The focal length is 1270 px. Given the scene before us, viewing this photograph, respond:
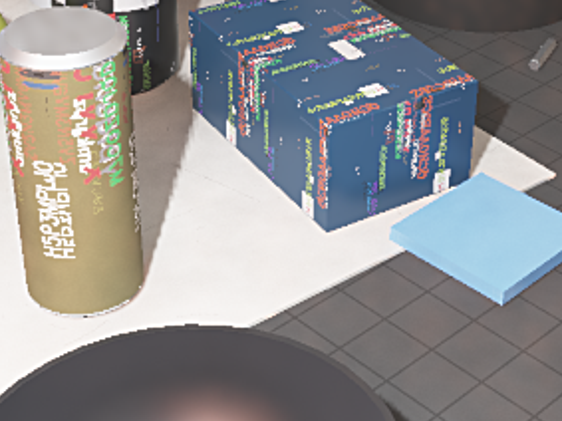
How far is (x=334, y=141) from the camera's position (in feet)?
2.005

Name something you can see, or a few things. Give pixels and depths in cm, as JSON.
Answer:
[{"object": "tile", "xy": [491, 237], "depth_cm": 62.4}]

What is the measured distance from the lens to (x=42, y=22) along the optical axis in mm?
537

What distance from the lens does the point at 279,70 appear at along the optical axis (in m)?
0.650

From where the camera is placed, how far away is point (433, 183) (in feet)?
2.179

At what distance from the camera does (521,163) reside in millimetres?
693

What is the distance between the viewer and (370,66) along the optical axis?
0.654m
